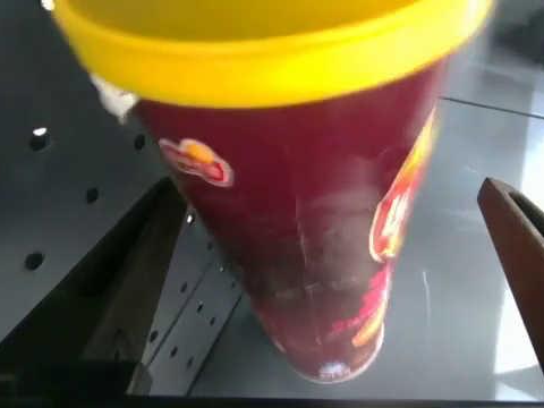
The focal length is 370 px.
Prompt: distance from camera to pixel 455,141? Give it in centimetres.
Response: 30.0

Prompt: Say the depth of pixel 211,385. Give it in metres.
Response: 0.206

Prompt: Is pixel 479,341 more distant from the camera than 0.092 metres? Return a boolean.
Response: True

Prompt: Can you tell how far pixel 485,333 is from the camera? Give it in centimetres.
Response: 20.4

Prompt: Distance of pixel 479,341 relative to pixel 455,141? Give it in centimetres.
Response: 17.0

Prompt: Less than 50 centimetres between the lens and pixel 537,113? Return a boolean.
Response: True

